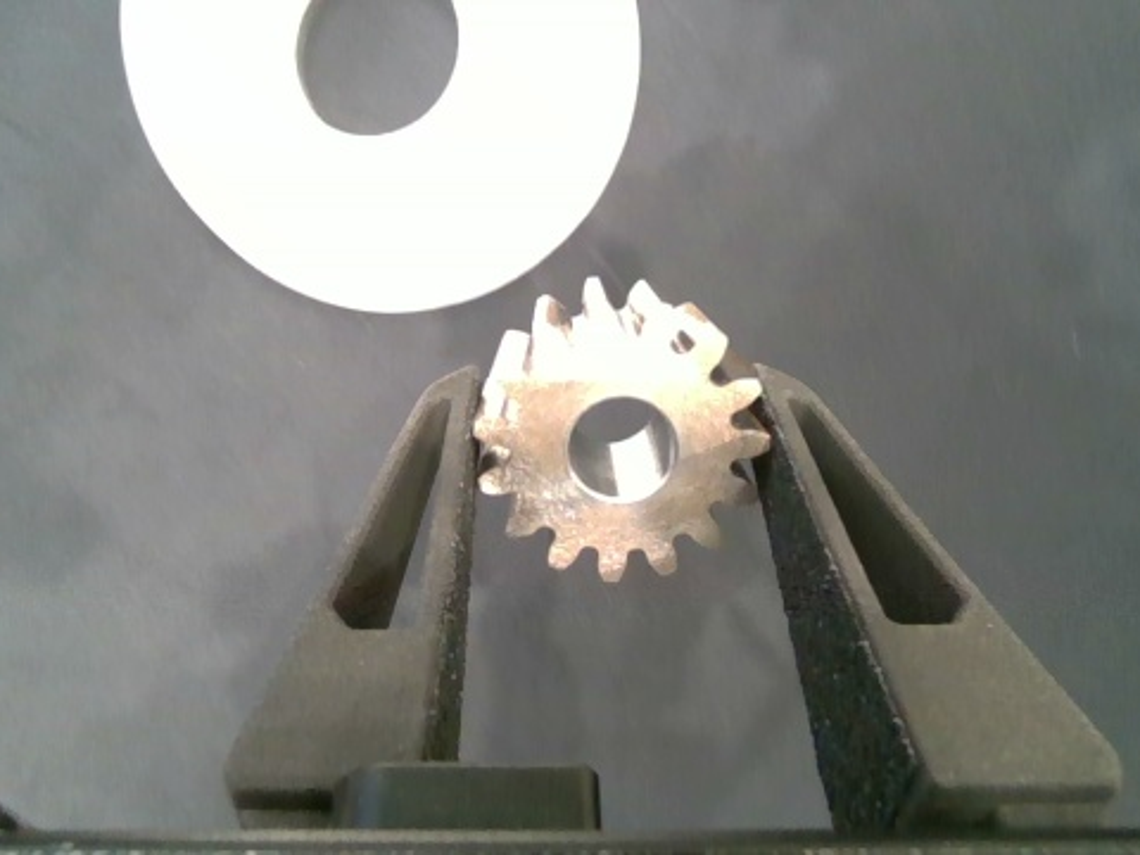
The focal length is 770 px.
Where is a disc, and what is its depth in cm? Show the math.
Pixel: (376, 143)
Edges: (157, 156), (618, 156)
Size in pixels = 618 - 157 = 461 px
Physical size: about 13.1 cm
Depth = focal length * physical size / size in pixels = 770 * 13.1 / 461 = 21.9 cm
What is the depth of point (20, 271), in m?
0.234
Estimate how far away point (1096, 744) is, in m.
0.065
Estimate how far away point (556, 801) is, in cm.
6.1
